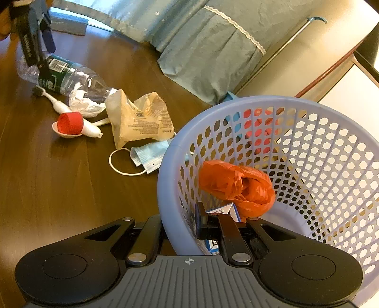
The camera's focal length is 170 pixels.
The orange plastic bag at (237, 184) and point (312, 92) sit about 82.7cm from each other.
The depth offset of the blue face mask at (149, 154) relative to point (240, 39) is -30.0cm.
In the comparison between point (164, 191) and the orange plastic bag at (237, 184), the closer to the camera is point (164, 191).
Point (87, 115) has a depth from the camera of 25.2cm.
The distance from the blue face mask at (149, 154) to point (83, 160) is 10.3cm.
